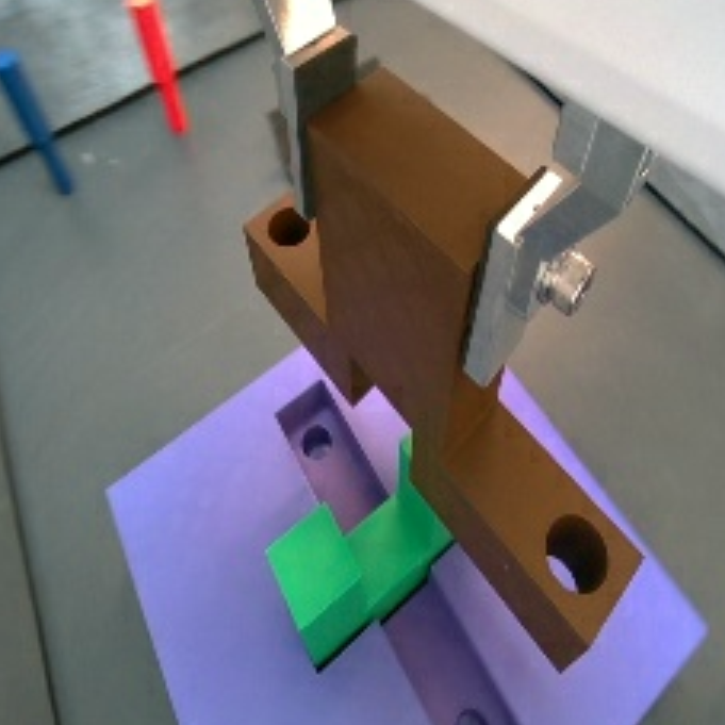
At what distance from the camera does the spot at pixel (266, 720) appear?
233 millimetres
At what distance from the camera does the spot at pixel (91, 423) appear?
368 millimetres
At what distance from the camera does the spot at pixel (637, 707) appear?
229 millimetres
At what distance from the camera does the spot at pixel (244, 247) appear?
437 millimetres
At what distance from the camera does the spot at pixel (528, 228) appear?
107 millimetres
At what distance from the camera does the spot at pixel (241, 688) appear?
240 millimetres
